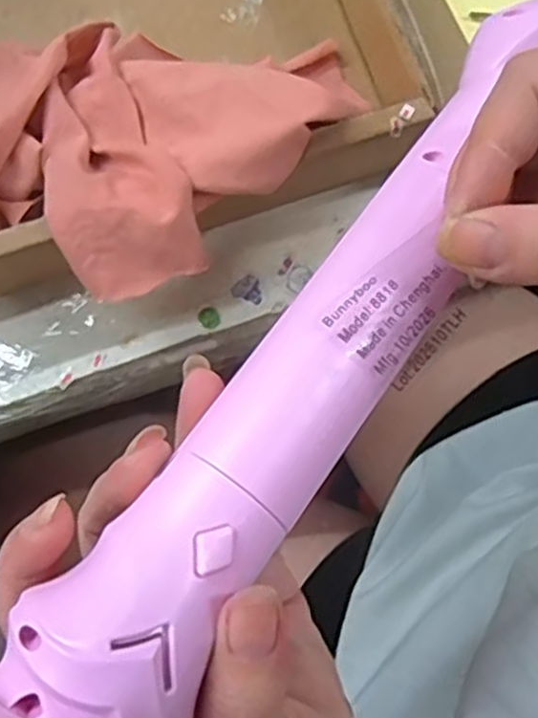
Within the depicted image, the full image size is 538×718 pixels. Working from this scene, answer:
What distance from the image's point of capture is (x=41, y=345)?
14.56 inches

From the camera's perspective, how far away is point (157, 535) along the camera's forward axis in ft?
0.615

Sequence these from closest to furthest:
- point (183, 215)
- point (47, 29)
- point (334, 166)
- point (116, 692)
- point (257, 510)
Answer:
point (116, 692) → point (257, 510) → point (183, 215) → point (334, 166) → point (47, 29)

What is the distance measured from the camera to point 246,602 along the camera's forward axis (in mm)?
183

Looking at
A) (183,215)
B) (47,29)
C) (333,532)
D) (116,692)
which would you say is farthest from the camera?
(333,532)

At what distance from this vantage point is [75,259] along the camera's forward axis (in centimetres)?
32.4

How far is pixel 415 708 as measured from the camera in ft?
1.232

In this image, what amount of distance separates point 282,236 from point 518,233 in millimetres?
203

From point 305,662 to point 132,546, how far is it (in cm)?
8.6

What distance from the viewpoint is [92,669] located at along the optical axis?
16.9 cm

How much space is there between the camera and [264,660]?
18.5 centimetres

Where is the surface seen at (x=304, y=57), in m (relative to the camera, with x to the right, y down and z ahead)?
(0.018, -0.156, 0.383)

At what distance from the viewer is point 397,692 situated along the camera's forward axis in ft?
1.268

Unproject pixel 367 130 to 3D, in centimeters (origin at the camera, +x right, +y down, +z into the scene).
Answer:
(4.4, -10.2, 33.3)

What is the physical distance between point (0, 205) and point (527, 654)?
0.950ft

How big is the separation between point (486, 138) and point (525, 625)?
0.617 ft

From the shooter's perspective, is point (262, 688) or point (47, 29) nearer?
point (262, 688)

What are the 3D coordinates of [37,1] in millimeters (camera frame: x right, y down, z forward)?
(-124, -192, 392)

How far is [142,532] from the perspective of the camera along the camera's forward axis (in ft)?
0.618

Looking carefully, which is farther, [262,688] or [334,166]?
[334,166]

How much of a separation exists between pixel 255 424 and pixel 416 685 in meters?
0.243

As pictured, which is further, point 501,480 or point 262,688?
point 501,480

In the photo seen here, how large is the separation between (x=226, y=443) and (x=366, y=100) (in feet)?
0.832
